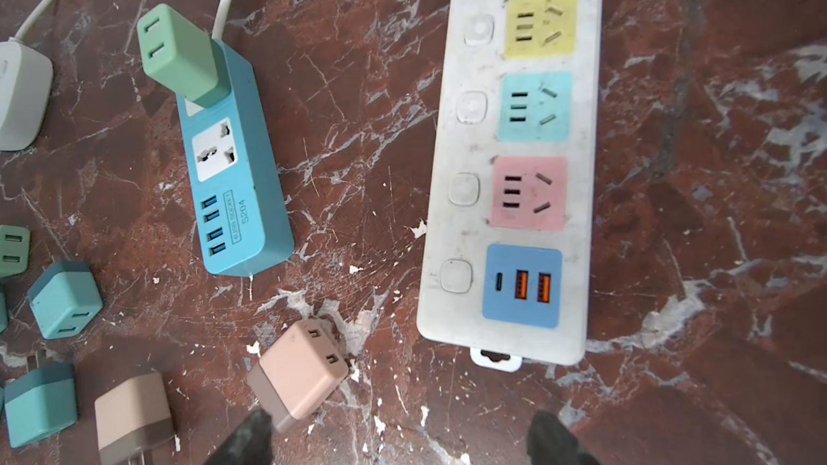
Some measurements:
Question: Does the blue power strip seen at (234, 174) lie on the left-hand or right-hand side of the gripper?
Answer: Relative to my fingers, the blue power strip seen at (234, 174) is on my left.

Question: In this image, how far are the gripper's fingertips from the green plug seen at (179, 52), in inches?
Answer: From the fingertips, the distance to the green plug seen at (179, 52) comes to 8.8 inches.

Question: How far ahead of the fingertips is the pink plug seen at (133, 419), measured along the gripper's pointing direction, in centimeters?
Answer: Looking down the gripper's axis, the fingertips are behind the pink plug seen at (133, 419) by 10.0 centimeters.

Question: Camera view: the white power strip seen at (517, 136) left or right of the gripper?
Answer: In this image, the white power strip seen at (517, 136) sits on the gripper's right.

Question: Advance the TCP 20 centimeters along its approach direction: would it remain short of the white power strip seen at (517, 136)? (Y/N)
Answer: N.

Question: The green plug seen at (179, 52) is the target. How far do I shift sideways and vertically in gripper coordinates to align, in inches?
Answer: Aligning the claw with the green plug seen at (179, 52) in the end effector's frame takes 4.9 inches left and 2.9 inches up.

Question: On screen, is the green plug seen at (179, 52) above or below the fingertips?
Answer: In the photo, the green plug seen at (179, 52) is above the fingertips.

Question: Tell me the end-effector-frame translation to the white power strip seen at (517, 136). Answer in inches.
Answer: The hand-frame displacement from the fingertips to the white power strip seen at (517, 136) is 2.6 inches right, 1.6 inches up and 4.8 inches forward.

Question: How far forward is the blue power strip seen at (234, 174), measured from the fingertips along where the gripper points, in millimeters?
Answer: Measured along the approach axis, the fingertips are short of the blue power strip seen at (234, 174) by 167 millimeters.

